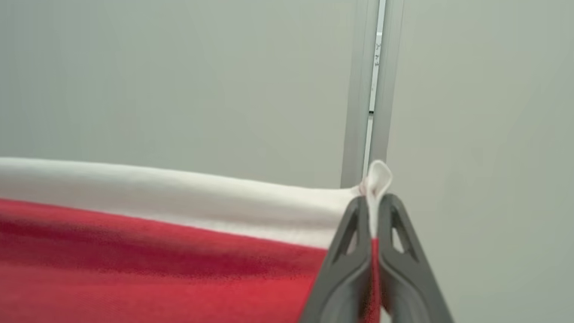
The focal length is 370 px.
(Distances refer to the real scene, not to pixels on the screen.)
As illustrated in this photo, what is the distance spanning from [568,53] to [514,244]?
31.2 cm

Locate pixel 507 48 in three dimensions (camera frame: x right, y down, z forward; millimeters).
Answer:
(343, -179, 534)

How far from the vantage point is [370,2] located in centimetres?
61.2

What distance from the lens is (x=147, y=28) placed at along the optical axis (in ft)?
2.543

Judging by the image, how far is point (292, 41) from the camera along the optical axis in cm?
66.5

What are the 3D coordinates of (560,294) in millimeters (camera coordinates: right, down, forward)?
(437, 216, 518)

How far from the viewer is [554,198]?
515 millimetres

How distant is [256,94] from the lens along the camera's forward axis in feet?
2.286

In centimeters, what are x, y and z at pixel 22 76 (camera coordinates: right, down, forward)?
(-55.5, -18.0, 90.6)

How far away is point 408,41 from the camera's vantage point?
59.7 cm

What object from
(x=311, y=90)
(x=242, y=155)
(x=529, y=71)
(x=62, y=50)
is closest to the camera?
(x=529, y=71)

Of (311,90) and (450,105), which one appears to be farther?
(311,90)

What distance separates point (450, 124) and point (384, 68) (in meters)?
0.146

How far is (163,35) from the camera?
0.763 meters

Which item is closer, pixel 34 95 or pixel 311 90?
pixel 311 90

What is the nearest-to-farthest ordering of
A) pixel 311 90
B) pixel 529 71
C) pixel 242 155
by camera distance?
pixel 529 71, pixel 311 90, pixel 242 155

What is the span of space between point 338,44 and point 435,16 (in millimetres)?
167

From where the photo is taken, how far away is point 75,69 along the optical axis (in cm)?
84.8

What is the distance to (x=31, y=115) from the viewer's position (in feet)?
2.970

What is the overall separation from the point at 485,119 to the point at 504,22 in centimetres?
15.4

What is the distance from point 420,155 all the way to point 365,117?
4.49 inches

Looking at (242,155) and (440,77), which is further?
(242,155)

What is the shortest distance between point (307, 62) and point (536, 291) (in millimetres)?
545
